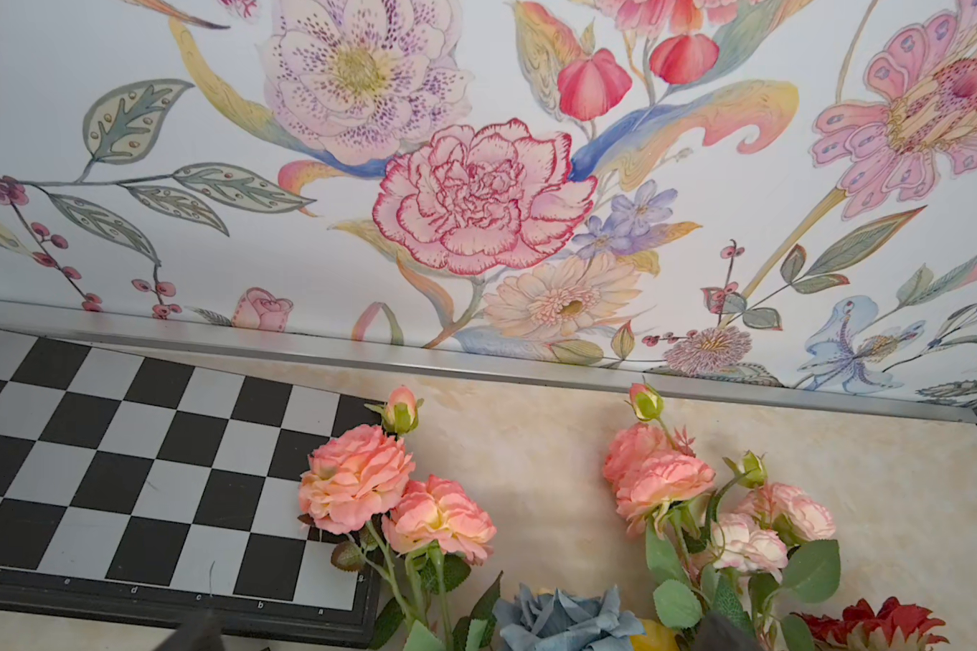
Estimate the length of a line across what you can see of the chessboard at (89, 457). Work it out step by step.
Actual span ~ 16.8 cm
Edges: (72, 616), (101, 347)
Span in the image = sqrt((101 - 72)**2 + (616 - 347)**2) = 271 px
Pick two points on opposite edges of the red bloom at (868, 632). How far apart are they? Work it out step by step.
Actual span ~ 10.0 cm
Edges: (810, 629), (944, 637)
Span in the image = sqrt((944 - 810)**2 + (637 - 629)**2) = 134 px
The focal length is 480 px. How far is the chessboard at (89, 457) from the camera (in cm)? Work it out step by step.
Depth = focal length * actual span / span in the image = 480 * 16.8 / 271 = 29.8 cm
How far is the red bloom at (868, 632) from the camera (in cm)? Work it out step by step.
Depth = focal length * actual span / span in the image = 480 * 10.0 / 134 = 35.8 cm
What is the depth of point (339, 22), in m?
0.26
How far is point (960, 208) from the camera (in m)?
0.38
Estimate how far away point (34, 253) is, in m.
0.37
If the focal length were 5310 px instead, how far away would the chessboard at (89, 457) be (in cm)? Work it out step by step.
Depth = focal length * actual span / span in the image = 5310 * 16.8 / 271 = 329.2 cm
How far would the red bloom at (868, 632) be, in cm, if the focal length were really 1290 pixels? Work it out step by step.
Depth = focal length * actual span / span in the image = 1290 * 10.0 / 134 = 96.3 cm
